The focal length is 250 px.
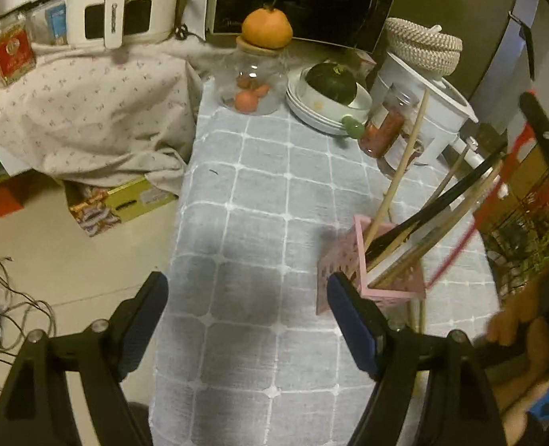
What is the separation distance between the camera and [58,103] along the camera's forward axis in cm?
27.1

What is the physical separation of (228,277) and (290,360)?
0.363 ft

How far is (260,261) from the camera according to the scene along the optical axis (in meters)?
0.27

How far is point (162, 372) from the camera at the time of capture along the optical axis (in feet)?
0.60

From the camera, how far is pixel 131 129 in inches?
16.34

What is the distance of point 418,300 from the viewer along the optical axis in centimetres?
29.5

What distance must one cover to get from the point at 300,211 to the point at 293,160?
93 millimetres

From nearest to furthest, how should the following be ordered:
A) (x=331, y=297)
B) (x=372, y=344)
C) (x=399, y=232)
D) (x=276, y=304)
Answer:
(x=372, y=344)
(x=331, y=297)
(x=399, y=232)
(x=276, y=304)

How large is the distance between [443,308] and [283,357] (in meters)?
0.27

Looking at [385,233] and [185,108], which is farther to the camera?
[185,108]

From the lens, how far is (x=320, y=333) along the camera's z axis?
24.5 cm

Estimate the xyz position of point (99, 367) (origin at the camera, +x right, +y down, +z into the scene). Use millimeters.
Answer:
(-48, 43, 48)

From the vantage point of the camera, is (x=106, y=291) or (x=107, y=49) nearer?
(x=107, y=49)

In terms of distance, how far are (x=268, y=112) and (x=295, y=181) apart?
0.16 meters

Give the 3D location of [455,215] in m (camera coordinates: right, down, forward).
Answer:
(0.160, -0.004, 0.173)

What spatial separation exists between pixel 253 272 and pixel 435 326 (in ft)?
0.93

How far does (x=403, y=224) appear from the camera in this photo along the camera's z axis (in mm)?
213

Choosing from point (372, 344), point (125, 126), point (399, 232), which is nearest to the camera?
point (372, 344)

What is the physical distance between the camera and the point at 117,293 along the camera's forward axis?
0.47 metres

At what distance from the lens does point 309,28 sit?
1.288 ft

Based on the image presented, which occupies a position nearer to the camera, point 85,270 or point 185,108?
point 185,108

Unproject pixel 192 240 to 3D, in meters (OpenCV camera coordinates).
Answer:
(-0.092, 0.020, 0.264)

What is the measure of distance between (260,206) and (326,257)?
0.10 metres
